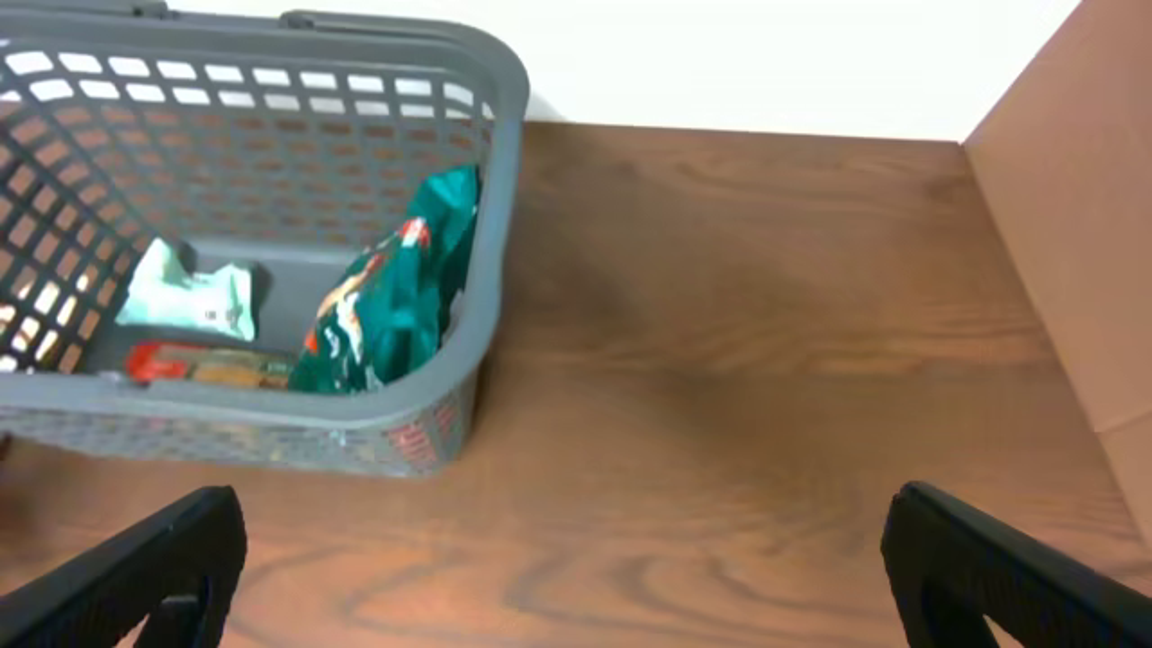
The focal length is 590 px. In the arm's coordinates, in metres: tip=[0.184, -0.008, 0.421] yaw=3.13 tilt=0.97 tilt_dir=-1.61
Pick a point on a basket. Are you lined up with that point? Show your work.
Basket: at (272, 405)
Going straight down, the gripper lands at: (554, 646)
Error right in the image: about -0.142 m
Error up in the image: about 0.093 m
Image right, in the arm's axes = (cos(yaw), sin(yaw)) = (cos(3.13), sin(3.13)) = (-1.000, 0.012)
Image up, in the arm's axes = (-sin(yaw), cos(yaw)) = (-0.012, -1.000)
Move = error right * image right + error up * image up = -0.142 * (-1.000, 0.012) + 0.093 * (-0.012, -1.000) = (0.141, -0.095) m
Goal = tip + move = (0.184, -0.008) + (0.141, -0.095) = (0.325, -0.103) m
Length of the move = sqrt(0.141^2 + (-0.095)^2) = 0.170 m
Lined up (within 0.02 m)? 0.170 >= 0.02, so no
